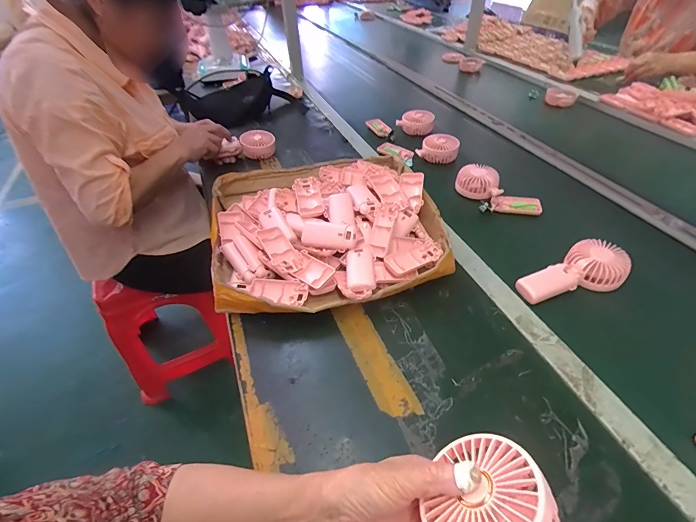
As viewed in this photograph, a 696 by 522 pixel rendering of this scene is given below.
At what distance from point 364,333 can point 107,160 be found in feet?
1.94

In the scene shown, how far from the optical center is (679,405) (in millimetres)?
604

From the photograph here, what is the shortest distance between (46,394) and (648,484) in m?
1.93

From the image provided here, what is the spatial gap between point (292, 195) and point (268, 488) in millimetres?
530

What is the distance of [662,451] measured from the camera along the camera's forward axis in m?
0.40

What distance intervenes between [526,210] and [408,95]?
109.3 cm

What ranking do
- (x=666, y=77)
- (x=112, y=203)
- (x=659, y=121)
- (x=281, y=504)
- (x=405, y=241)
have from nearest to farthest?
(x=281, y=504), (x=405, y=241), (x=112, y=203), (x=659, y=121), (x=666, y=77)

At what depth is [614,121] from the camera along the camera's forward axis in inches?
42.68

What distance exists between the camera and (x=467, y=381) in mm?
471

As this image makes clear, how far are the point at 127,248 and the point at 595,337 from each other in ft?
3.47

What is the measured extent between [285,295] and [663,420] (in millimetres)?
684

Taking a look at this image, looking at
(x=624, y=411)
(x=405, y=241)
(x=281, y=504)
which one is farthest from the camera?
(x=405, y=241)

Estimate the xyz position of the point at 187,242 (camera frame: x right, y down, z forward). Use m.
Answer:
(-0.441, -0.052, 0.973)

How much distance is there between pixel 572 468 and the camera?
39.4cm

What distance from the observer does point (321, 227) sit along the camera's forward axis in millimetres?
605

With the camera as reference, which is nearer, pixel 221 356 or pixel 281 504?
pixel 281 504

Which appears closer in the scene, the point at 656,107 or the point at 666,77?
the point at 656,107

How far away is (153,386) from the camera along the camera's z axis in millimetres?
1246

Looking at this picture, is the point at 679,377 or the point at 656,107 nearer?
the point at 679,377

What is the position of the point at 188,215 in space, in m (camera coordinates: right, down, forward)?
(-0.442, -0.127, 0.978)

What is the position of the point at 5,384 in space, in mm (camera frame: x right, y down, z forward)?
(-1428, 517, 1474)

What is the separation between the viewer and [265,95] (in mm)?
1200

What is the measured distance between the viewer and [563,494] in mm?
376
